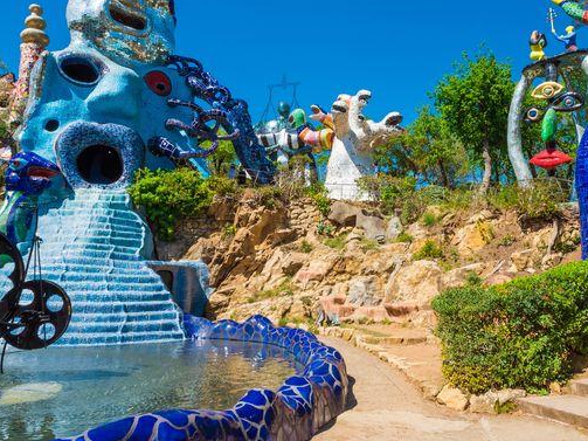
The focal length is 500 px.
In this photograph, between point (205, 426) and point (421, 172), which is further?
point (421, 172)

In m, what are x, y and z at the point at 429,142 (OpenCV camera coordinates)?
(7.45, -4.33, 26.42)

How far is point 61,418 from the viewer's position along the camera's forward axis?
5.16 meters

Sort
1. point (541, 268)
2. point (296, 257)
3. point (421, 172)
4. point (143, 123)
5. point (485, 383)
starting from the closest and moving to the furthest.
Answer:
point (485, 383) → point (541, 268) → point (296, 257) → point (143, 123) → point (421, 172)

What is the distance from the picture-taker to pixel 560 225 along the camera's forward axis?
10.8m

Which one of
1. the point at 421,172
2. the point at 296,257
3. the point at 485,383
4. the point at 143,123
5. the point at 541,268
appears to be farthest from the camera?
the point at 421,172

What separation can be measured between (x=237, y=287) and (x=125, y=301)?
3.97 meters

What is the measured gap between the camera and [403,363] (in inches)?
295

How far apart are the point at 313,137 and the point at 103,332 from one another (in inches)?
603

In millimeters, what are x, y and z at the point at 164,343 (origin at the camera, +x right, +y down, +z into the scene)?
(-2589, 2442, 10692)

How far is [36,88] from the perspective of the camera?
54.2ft

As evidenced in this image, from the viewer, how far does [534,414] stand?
202 inches

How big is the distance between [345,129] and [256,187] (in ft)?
13.5

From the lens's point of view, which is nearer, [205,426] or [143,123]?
[205,426]

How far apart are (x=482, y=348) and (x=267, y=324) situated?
5165mm

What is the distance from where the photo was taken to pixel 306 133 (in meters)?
24.2

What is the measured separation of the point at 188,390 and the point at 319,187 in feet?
40.6

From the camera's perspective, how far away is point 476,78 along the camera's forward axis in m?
23.9

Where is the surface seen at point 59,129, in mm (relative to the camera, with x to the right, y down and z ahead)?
(-7544, -3031, 16652)

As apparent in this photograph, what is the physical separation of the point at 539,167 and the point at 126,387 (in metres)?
17.2

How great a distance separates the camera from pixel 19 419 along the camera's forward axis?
16.9ft

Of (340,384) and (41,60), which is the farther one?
(41,60)

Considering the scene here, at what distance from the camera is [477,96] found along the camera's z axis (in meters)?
23.7
